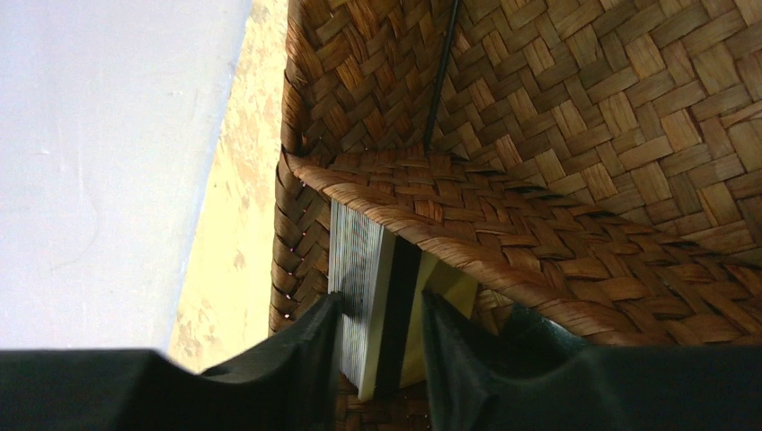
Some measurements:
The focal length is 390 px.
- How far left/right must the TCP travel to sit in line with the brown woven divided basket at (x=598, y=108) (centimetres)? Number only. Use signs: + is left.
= -7.4
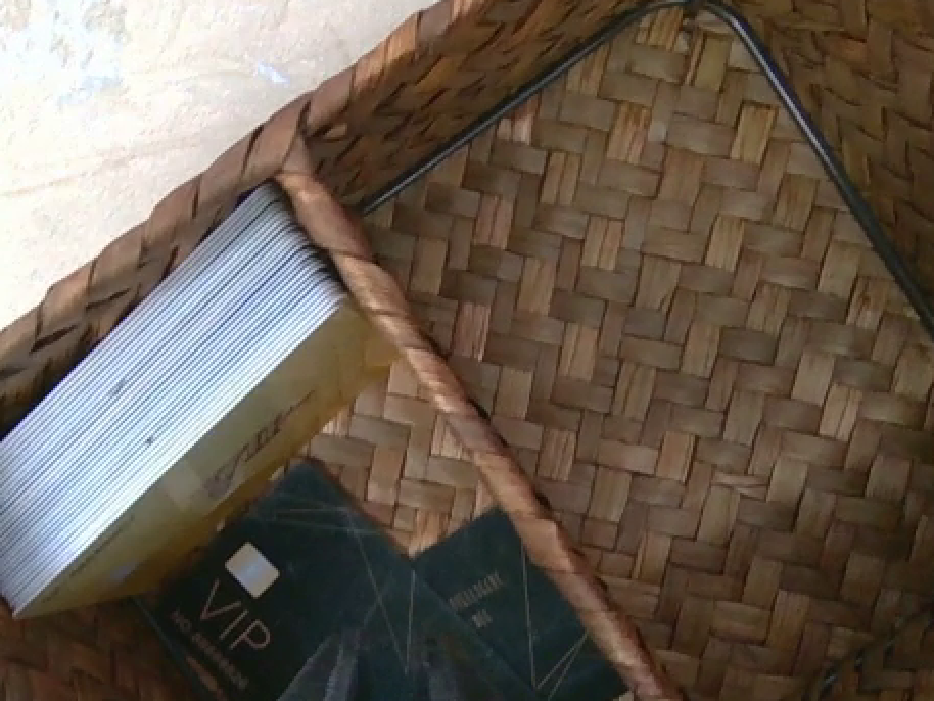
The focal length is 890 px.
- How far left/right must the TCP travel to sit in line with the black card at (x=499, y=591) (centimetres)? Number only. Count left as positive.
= -2.6
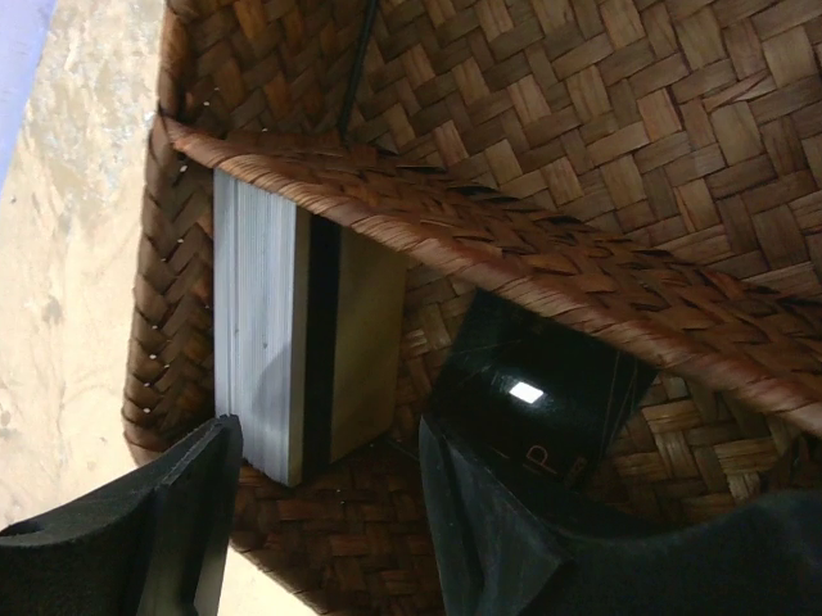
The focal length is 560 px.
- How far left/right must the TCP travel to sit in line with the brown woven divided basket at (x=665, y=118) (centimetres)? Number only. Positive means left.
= -8.4
